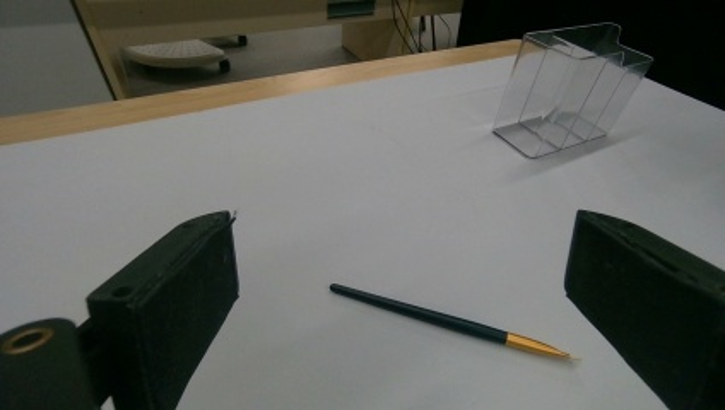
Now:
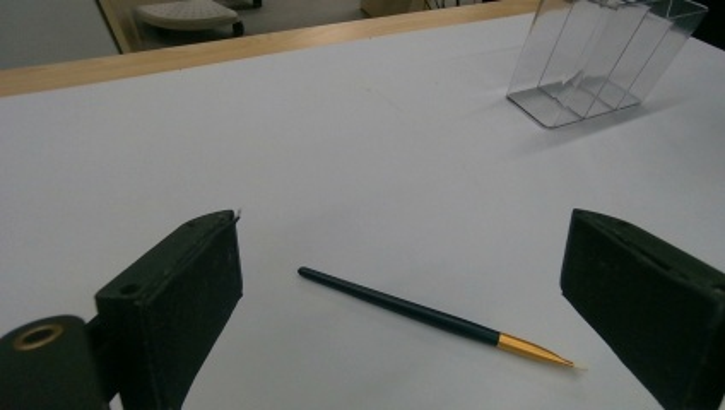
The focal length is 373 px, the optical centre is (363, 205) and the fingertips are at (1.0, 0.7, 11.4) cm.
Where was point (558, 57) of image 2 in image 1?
[535, 96]
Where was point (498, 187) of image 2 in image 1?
[493, 209]
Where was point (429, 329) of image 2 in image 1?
[442, 331]
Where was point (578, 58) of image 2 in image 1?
[553, 98]
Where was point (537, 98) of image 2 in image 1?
[519, 132]
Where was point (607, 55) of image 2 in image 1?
[577, 95]
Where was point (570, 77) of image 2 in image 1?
[547, 114]
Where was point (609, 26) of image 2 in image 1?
[577, 72]
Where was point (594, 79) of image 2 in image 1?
[567, 115]
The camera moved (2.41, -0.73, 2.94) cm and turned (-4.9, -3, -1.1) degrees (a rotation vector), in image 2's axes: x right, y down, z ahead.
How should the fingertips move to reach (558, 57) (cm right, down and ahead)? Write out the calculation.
In image 1: (535, 96)
Lens distortion: small
Corrected for the turn = (535, 96) rotated by (4.9, 3, 1.1) degrees = (567, 61)
Shift in x = 567 - 558 = 9 px, too small to triangulate
Estimated depth ≈ 28.5 cm
Right of the camera ≈ 15.1 cm
Down from the camera ≈ -11.5 cm
Offset = (right, down, depth) - fingertips = (15.1, -11.5, 28.5) - (1.0, 0.7, 11.4) = (14.1, -12.2, 17.1) cm
If I closed now, would that point be between the fingertips? no
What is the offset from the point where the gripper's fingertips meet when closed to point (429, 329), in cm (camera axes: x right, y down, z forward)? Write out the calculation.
In image 1: (442, 331)
Lens distortion: small
Corrected for the turn = (442, 331) rotated by (4.9, 3, 1.1) degrees = (458, 299)
Shift in y = 299 - 329 = -30 px
Pixels from centre = 299 - 205 = 94 px
Depth = (focal length · move down - pixels from centre · move ahead) / shift = (373 · (-0.73) - 94 · 2.94) / (-30) = (-272.29 - 276.36) / (-30) = -548.65 / (-30) = 18.3 cm
Right of the camera = (x - centre x) · depth / focal length = (429 - 363) · 18.3 / 373 = 3.2 cm
Down from the camera = (y - centre y) · depth / focal length = (329 - 205) · 18.3 / 373 = 6.1 cm
Offset = (right, down, depth) - fingertips = (3.2, 6.1, 18.3) - (1.0, 0.7, 11.4) = (2.2, 5.4, 6.9) cm
If I closed now, would that point be between the fingertips? no
